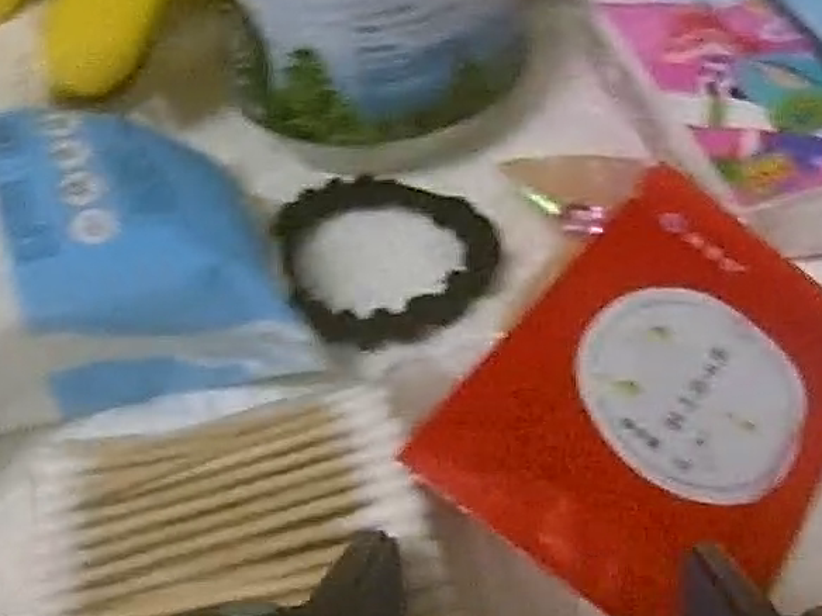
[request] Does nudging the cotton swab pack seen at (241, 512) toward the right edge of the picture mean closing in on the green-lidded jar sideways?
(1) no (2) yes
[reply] (2)
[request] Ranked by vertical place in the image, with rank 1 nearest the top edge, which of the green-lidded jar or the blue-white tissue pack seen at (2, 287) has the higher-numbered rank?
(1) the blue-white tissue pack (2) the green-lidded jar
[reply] (1)
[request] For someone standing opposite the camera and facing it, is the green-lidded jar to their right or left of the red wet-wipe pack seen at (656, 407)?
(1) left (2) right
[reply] (2)
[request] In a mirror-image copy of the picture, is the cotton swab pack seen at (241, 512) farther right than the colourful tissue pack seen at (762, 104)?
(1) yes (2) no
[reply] (1)
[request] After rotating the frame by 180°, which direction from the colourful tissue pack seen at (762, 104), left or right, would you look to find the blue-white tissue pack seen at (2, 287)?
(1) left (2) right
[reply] (2)
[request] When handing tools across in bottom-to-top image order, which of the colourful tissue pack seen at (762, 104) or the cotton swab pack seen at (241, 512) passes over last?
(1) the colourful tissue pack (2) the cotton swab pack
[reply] (1)
